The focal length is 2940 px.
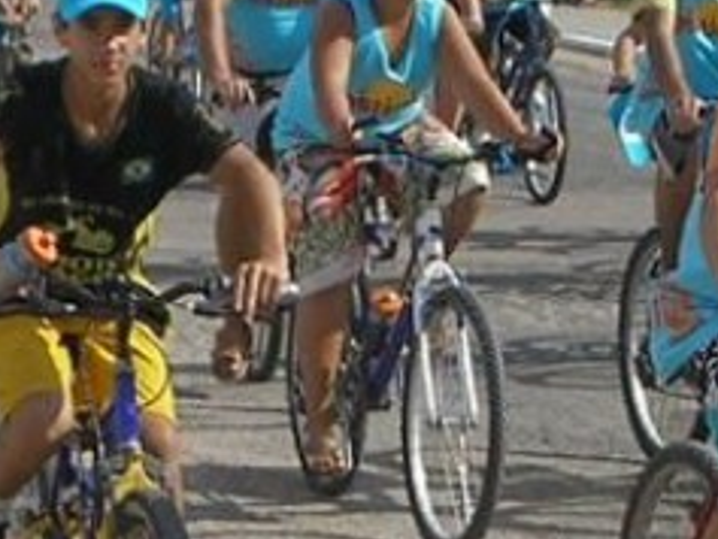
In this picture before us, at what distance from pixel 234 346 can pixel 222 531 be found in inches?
58.8

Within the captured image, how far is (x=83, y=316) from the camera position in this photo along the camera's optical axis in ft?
20.2

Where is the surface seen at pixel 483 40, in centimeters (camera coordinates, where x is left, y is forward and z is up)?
(-73, 1743, 135)

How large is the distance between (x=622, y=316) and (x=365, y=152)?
6.06 ft

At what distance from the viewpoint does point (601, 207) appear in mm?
16758

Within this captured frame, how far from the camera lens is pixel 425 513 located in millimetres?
8750

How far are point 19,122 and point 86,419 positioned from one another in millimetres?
725

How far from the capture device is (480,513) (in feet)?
28.0

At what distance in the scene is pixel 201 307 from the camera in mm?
6132

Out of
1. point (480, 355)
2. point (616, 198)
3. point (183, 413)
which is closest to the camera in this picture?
point (480, 355)

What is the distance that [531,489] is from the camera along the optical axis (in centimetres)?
957

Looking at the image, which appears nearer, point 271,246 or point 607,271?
point 271,246

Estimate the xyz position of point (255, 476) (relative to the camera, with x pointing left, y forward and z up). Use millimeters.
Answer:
(340, 9714, -686)

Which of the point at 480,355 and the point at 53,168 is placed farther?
the point at 480,355

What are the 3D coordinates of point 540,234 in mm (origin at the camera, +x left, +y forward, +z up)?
(-960, 15632, 184)

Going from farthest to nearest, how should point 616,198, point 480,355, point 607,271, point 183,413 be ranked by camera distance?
point 616,198, point 607,271, point 183,413, point 480,355

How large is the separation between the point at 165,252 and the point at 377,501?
5695mm

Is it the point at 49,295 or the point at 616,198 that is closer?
the point at 49,295

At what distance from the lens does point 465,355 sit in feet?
28.3

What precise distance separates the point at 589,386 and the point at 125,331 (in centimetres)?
532

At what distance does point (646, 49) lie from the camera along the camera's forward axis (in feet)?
33.2

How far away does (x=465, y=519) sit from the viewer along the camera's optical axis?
8654 millimetres

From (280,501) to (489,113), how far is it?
145 cm
